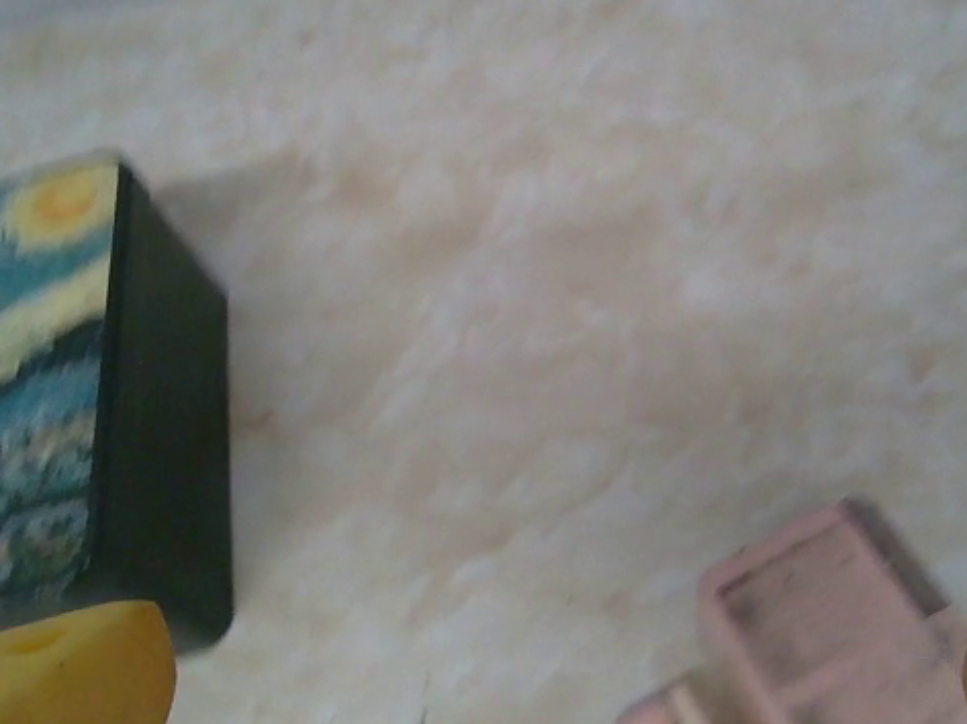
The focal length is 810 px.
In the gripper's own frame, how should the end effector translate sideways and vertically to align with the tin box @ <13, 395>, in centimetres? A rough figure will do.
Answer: 18 cm to the left, 5 cm down
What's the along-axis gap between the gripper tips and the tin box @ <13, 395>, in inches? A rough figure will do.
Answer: 6 in
